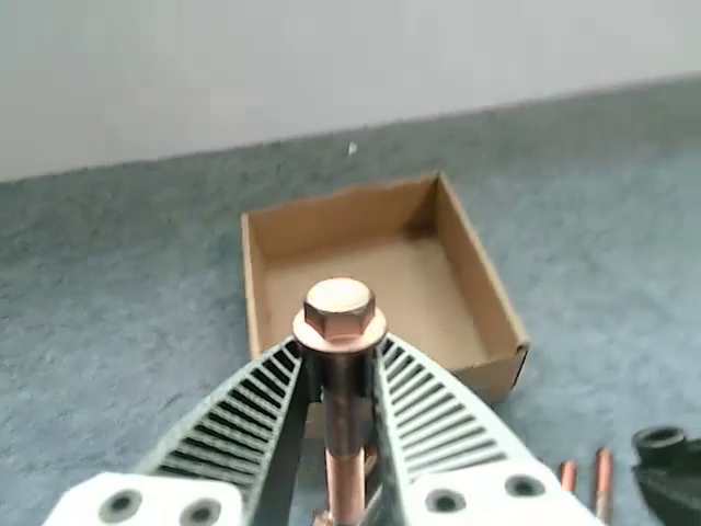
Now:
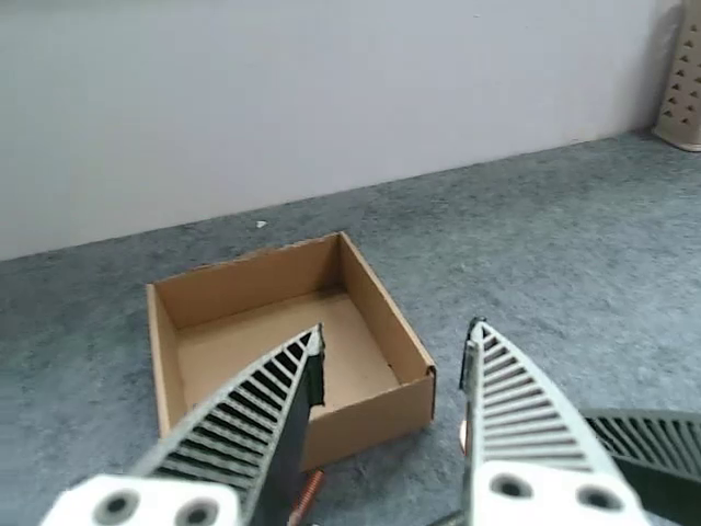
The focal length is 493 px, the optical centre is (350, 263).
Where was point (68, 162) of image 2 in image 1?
[163, 73]
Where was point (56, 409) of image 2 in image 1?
[156, 324]
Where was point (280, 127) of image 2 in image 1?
[380, 43]
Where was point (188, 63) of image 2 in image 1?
out of view
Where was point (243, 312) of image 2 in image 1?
[329, 247]
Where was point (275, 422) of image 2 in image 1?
on the gripper
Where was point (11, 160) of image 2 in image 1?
[108, 68]
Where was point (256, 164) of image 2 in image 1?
[350, 83]
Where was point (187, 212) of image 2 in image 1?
[276, 130]
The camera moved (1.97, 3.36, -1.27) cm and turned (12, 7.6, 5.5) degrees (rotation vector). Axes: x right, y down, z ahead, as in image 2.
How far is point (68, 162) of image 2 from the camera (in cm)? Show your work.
Match in image 1: (163, 73)
Lens distortion: small
Corrected for the turn = (163, 73) rotated by (-12, -7.6, -5.5) degrees = (83, 198)
Disparity in y = 198 - 162 = 36 px
Pixels from centre = 198 - 263 = -65 px
Depth = (focal length * move down - pixels from centre * move ahead) / disparity = (493 * 3.36 - (-65) * (-1.27)) / 36 = (1656.48 - 82.55) / 36 = 1573.93 / 36 = 43.7 cm
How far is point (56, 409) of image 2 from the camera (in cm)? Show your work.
Match in image 1: (156, 324)
Lens distortion: small
Corrected for the turn = (156, 324) rotated by (-12, -7.6, -5.5) degrees = (75, 466)
Disparity in y = 466 - 409 = 57 px
Pixels from centre = 466 - 263 = 203 px
Depth = (focal length * move down - pixels from centre * move ahead) / disparity = (493 * 3.36 - 203 * (-1.27)) / 57 = (1656.48 - (-257.81)) / 57 = 1914.29 / 57 = 33.6 cm
